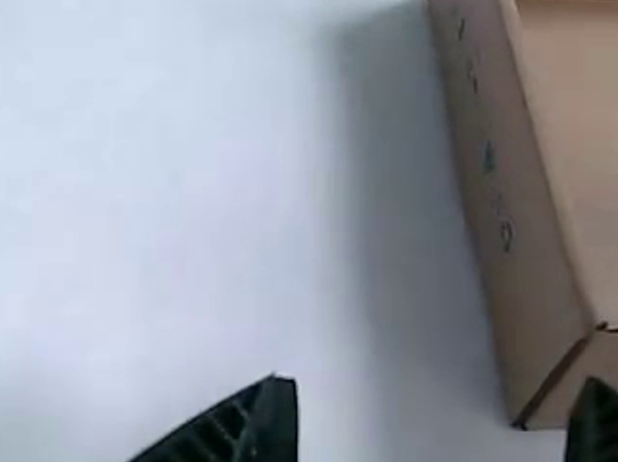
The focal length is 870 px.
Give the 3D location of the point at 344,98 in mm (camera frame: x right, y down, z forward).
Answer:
(10, -37, 246)

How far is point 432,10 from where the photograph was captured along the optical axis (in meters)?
0.263

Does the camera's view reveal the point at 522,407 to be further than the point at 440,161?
No

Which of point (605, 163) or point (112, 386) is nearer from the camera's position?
point (112, 386)

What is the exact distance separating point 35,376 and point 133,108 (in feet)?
0.258

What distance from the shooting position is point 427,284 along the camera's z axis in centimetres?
21.7

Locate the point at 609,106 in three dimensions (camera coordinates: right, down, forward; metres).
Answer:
(0.088, -0.037, 0.256)

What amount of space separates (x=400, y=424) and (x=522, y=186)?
0.060 meters

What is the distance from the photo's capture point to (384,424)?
0.196 m

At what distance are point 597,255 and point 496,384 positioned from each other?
0.048 meters

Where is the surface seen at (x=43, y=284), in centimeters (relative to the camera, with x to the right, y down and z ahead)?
(-6.2, 1.3, 20.4)

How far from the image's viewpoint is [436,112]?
0.248 m

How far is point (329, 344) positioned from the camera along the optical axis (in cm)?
20.5

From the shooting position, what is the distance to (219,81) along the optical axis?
243 millimetres

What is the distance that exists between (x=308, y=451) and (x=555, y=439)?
0.057m

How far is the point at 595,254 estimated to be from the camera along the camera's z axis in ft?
0.743

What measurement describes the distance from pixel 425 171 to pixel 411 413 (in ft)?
0.229

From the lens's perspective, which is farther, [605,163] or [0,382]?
[605,163]

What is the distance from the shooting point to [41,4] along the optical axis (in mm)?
249

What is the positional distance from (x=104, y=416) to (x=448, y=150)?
116 millimetres

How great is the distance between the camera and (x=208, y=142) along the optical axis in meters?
0.232
